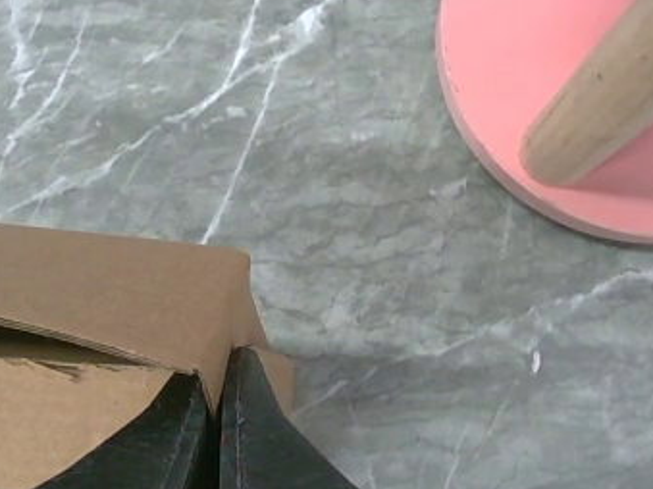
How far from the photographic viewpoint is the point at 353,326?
0.340 m

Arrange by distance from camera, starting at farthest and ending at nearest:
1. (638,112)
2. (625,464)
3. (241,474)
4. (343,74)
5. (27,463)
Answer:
(343,74) → (625,464) → (638,112) → (27,463) → (241,474)

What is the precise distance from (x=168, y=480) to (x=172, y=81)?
0.991 feet

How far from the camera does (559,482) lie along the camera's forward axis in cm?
32.9

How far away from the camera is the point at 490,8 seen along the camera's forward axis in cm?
33.5

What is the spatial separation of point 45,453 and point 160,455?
81mm

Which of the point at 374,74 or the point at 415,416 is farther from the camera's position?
the point at 374,74

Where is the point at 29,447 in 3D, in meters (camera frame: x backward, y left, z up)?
(-0.156, 0.064, -0.044)

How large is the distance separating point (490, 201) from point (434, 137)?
3.8cm

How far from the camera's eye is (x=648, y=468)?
0.331 meters

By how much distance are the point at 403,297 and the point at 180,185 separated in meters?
0.115

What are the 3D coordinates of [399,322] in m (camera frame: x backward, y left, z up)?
(-0.340, -0.032, -0.035)

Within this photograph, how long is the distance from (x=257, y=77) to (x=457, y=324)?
0.147m

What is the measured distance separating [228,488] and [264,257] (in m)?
0.266

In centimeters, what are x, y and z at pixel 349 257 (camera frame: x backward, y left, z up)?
(-34.5, -1.0, -0.6)

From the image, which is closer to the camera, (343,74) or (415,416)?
(415,416)

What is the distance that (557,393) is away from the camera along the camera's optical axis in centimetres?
33.6

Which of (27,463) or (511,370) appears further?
(511,370)

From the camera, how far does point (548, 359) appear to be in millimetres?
338

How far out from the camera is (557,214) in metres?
0.328

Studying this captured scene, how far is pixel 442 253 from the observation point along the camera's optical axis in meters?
0.346

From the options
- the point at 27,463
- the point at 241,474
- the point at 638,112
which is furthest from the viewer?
the point at 638,112

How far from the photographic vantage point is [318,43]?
1.190 ft
